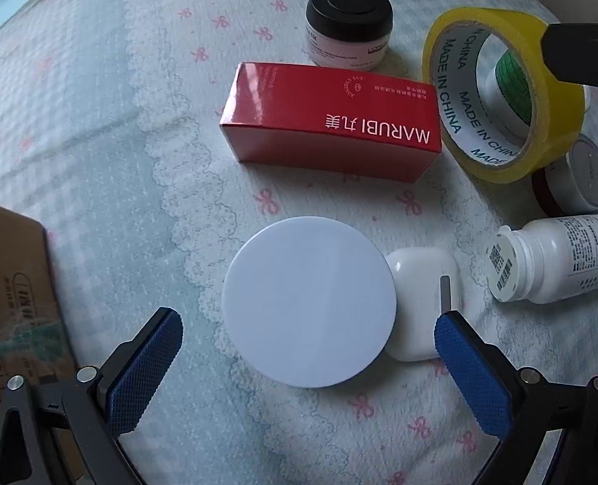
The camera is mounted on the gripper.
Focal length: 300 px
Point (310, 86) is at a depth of 11.3 centimetres.
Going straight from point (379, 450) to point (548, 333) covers 11.7 centimetres.
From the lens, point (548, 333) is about 12.5 centimetres away.
